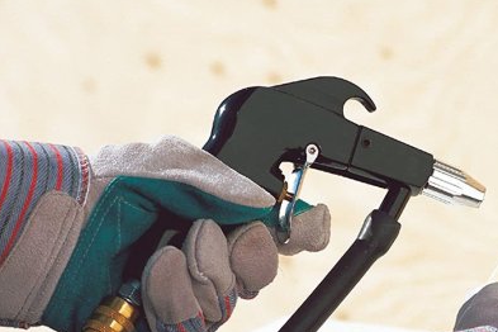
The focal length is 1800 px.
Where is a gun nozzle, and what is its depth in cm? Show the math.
Position in the image: (454, 186)
Endpoints: (430, 178), (483, 198)
Apparent size = sqrt((483 - 430)^2 + (198 - 178)^2) = 57 px
Real size ≈ 3.9 cm
Distance from the camera = focal length * real size / apparent size = 1800 * 3.9 / 57 = 123.2 cm
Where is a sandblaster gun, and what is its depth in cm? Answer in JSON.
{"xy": [262, 157], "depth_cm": 115.7}
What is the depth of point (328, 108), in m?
1.181
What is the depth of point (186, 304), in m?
1.127
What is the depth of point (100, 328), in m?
1.100
